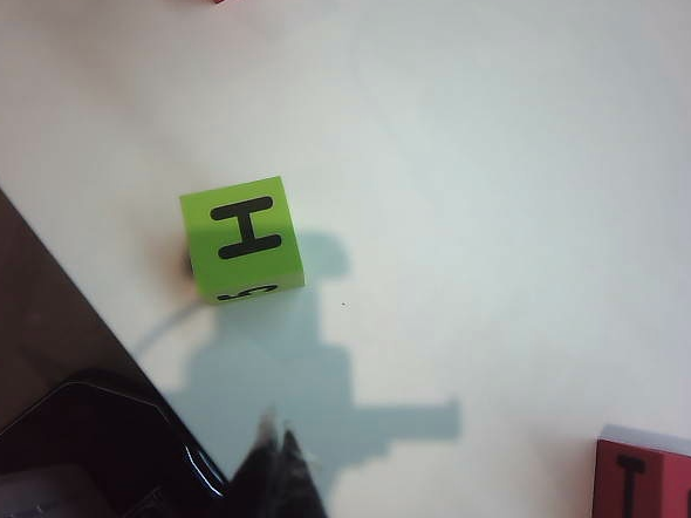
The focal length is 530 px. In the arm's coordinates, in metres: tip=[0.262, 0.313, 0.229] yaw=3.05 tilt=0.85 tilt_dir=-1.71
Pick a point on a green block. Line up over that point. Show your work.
Green block: pixel (240, 227)
Spot straight below the gripper: (291, 411)
Offset right in the picture ≈ -0.028 m
Offset up in the picture ≈ 0.085 m
Picture right, in the arm's axes = (cos(yaw), sin(yaw)) = (cos(3.05), sin(3.05)) = (-0.996, 0.091)
Picture up, in the arm's axes = (-sin(yaw), cos(yaw)) = (-0.091, -0.996)
Move = offset right × picture right + offset up × picture up = -0.028 × (-0.996, 0.091) + 0.085 × (-0.091, -0.996) = (0.020, -0.087) m
Target = tip + move = (0.262, 0.313) + (0.020, -0.087) = (0.282, 0.226) m
Distance to move = √(0.020² + (-0.087)²) = 0.089 m
Lined up before the move (within 0.02 m)? 0.089 ≥ 0.02, so no
